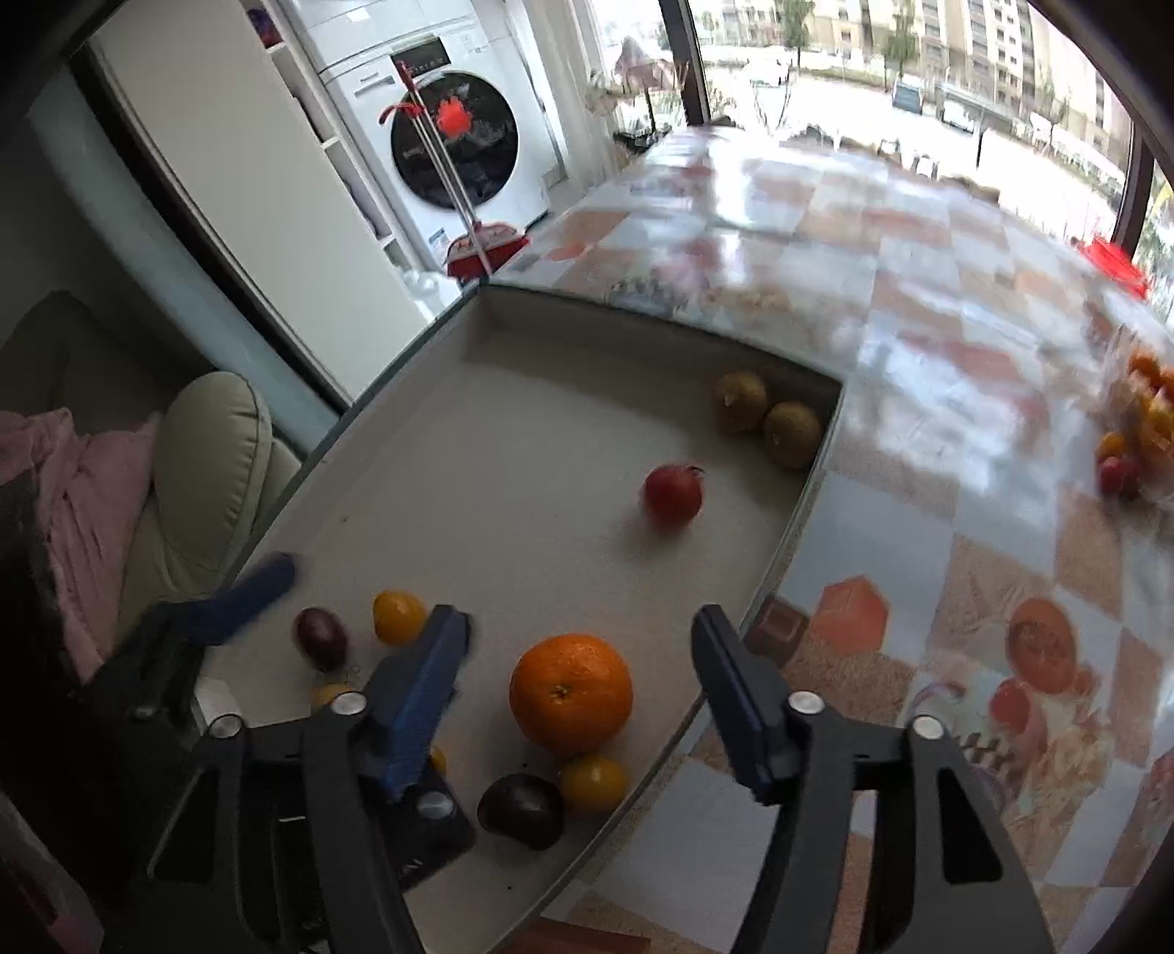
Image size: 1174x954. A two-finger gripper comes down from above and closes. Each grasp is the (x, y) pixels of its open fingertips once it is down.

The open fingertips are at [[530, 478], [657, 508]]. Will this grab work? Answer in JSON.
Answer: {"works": false, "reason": "finger_hits_object"}

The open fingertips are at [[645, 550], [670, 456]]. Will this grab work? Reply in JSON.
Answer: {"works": true}

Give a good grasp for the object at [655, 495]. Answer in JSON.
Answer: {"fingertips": [[635, 543], [710, 465]]}

